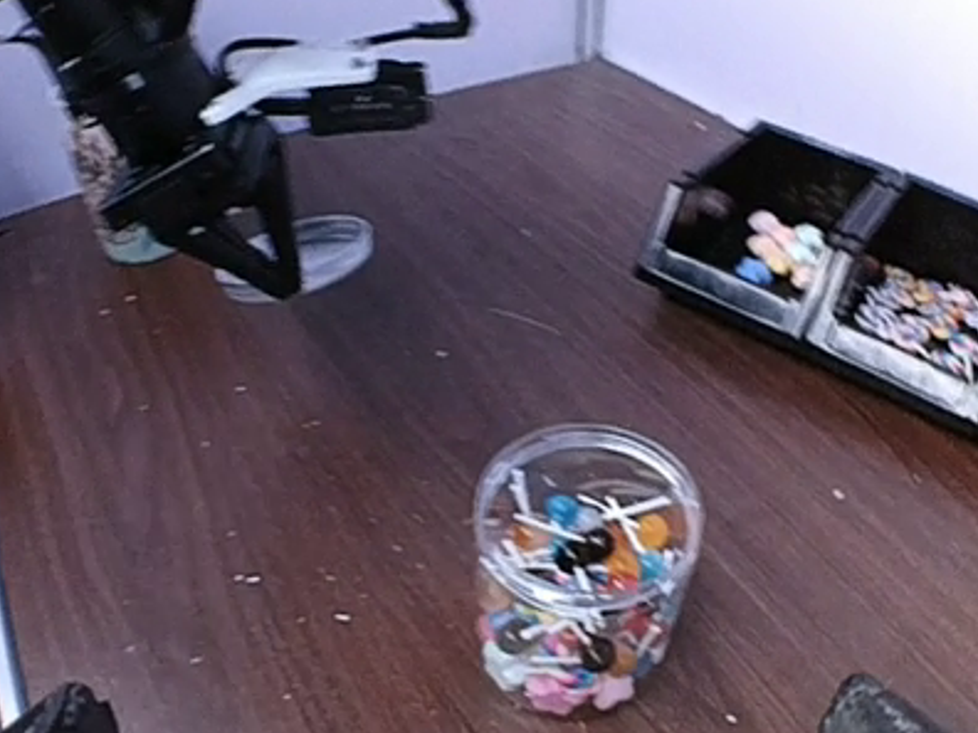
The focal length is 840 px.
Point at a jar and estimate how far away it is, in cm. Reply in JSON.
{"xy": [584, 509], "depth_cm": 34.3}
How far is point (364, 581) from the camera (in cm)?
38.5
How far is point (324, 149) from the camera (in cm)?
75.9
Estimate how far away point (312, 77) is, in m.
0.341
